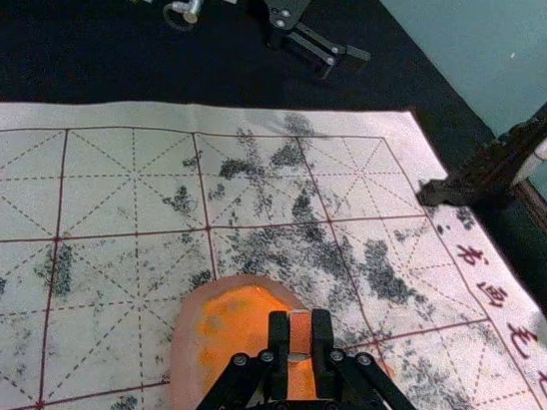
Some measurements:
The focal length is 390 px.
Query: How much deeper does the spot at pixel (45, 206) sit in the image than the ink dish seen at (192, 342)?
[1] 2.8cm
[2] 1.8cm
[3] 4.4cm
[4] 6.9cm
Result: [3]
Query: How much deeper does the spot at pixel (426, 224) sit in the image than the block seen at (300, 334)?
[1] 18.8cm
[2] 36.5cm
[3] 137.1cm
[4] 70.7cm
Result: [1]
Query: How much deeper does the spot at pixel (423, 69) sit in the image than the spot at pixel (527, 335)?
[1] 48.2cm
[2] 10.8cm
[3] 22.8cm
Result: [3]
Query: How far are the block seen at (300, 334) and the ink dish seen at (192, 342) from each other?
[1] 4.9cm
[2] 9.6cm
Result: [2]
